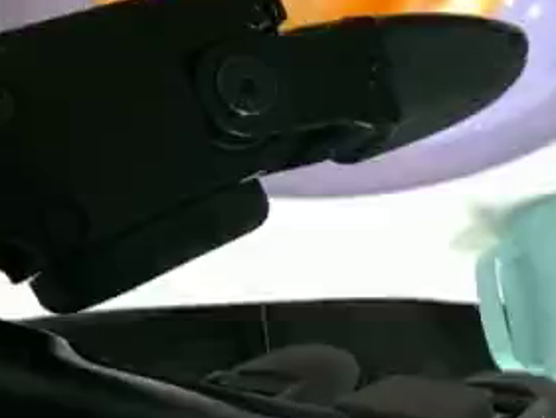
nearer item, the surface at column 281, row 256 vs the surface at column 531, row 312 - The surface at column 531, row 312
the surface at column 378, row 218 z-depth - 0.40 m
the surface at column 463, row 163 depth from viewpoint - 0.30 m
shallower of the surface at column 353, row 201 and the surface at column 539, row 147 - The surface at column 539, row 147
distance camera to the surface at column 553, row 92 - 0.27 m
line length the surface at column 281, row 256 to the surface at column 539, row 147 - 0.18 m
